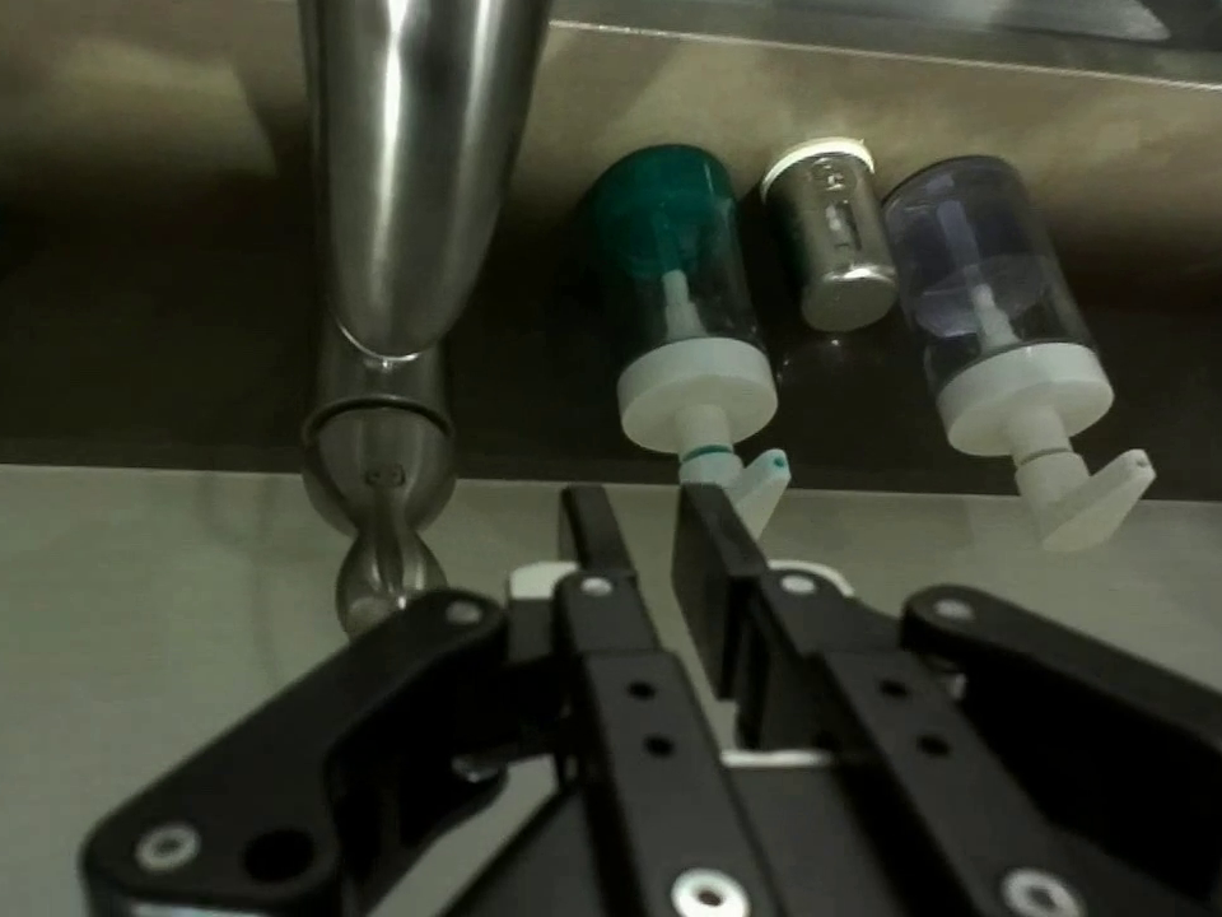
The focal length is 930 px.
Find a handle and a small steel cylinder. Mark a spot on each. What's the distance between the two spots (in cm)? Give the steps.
Handle: at (387, 534), depth ≈ 26.8 cm
Small steel cylinder: at (834, 242), depth ≈ 36.7 cm
Gap in the image plane ≈ 19.7 cm
Depth gap = 36.7 − 26.8 = 9.9 cm
Straight-line distance = √(gap in the image plane² + depth gap²) = √(19.7² + 9.9²) = 22.0 cm
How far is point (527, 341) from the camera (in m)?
0.435
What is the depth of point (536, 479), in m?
0.418
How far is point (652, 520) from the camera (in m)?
0.419
